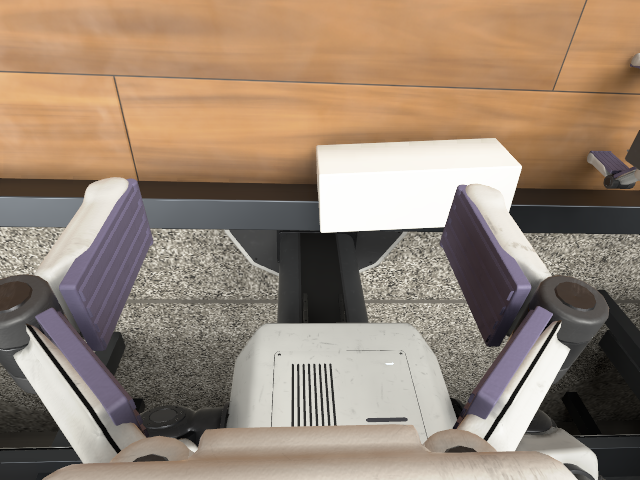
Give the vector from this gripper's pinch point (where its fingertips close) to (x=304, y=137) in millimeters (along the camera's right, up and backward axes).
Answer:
(-11, 102, -321)

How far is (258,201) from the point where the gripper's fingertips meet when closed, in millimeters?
328

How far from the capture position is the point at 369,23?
393 mm

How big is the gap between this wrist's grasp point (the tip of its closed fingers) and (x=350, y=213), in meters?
0.302

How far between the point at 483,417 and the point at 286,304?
0.935 metres

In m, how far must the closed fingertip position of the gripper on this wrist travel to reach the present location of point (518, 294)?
0.068

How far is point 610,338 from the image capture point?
1969 millimetres

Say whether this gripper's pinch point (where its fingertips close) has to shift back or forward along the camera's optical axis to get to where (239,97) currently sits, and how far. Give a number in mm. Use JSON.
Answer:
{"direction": "forward", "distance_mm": 292}

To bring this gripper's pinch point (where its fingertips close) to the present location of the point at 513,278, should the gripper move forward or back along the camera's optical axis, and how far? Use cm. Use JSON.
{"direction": "back", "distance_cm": 3.6}

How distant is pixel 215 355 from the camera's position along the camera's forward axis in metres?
1.966

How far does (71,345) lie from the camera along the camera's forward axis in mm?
80

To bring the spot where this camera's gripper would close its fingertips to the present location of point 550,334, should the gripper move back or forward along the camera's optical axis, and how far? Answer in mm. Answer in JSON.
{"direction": "back", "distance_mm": 48}

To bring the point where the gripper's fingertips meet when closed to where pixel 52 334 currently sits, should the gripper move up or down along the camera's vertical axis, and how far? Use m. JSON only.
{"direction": "down", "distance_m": 0.027}

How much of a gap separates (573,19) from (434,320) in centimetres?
162.2

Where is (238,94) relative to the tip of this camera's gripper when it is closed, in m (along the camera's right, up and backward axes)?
(-0.076, 0.138, -0.291)

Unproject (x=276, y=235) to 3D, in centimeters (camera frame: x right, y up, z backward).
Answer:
(-13.0, 1.3, -125.5)

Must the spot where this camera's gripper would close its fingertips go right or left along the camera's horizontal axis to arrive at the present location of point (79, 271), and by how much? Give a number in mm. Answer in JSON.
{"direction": "left", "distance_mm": 48}

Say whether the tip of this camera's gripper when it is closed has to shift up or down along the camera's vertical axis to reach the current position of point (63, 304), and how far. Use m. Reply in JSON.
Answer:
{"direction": "down", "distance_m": 0.024}

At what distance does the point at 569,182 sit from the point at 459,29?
23.9 centimetres

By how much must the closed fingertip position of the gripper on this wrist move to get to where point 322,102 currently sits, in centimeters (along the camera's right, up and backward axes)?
(0.9, 13.3, -30.0)
